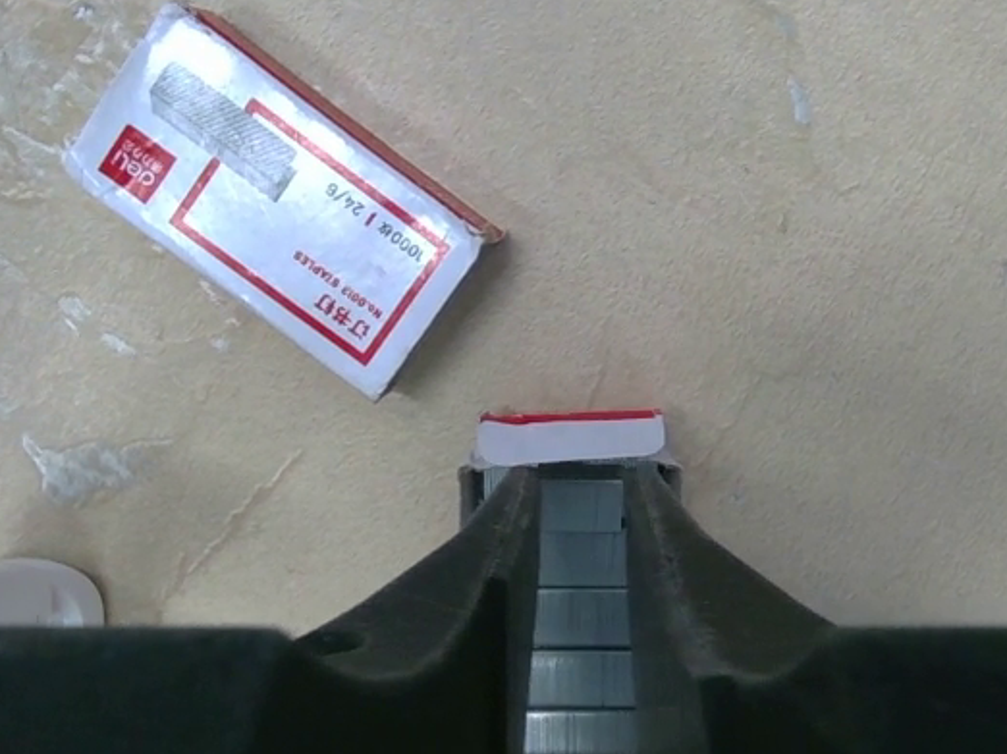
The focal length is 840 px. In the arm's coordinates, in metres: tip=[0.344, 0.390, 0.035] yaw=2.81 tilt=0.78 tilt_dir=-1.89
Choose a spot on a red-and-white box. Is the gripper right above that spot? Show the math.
Red-and-white box: at (218, 153)
Where the gripper would land: (582, 473)
Error right in the image ≈ -0.063 m
Error up in the image ≈ 0.058 m
Image right, in the arm's axes = (cos(yaw), sin(yaw)) = (cos(2.81), sin(2.81)) = (-0.946, 0.326)
Image up, in the arm's axes = (-sin(yaw), cos(yaw)) = (-0.326, -0.946)
Move = error right × image right + error up × image up = -0.063 × (-0.946, 0.326) + 0.058 × (-0.326, -0.946) = (0.041, -0.075) m
New position = tip + move = (0.344, 0.390) + (0.041, -0.075) = (0.385, 0.315) m
Distance to move = √(0.041² + (-0.075)²) = 0.085 m
Lined up (within 0.02 m)? 0.085 ≥ 0.02, so no
